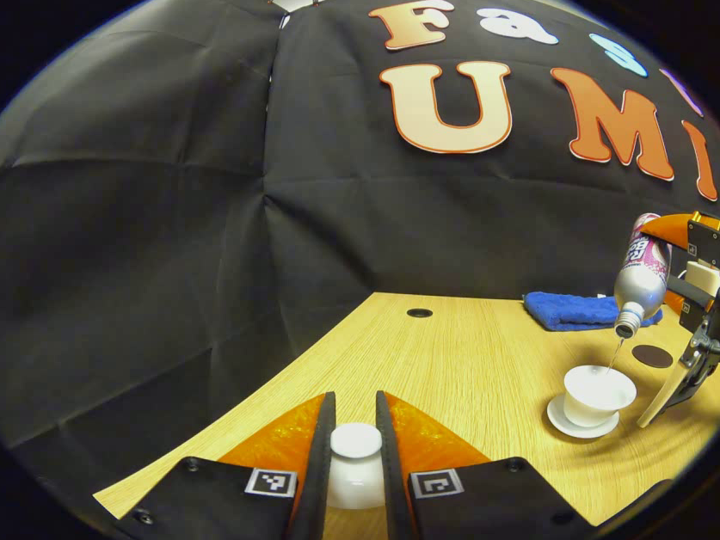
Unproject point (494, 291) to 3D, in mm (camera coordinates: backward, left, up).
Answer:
(-633, -338, -59)

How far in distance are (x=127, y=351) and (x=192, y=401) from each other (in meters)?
0.186

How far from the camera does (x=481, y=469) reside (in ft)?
0.189

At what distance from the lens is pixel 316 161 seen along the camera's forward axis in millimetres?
636

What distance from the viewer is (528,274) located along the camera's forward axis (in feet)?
1.922

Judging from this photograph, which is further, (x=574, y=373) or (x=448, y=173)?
(x=448, y=173)

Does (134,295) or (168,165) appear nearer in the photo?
(134,295)

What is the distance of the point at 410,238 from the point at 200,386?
60.0 cm

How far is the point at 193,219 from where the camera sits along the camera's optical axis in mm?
437

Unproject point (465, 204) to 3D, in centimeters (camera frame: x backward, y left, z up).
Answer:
(-59.1, -24.5, 17.5)

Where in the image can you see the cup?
(599, 395)

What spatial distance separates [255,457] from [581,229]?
2.399 ft

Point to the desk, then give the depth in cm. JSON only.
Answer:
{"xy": [470, 365], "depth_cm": 35.5}

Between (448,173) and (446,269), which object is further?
(446,269)

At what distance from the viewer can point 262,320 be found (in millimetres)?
654

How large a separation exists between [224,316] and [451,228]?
55.6 centimetres

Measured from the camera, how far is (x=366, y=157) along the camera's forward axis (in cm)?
61.4

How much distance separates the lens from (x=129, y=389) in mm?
283

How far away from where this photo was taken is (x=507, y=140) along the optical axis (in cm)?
50.1
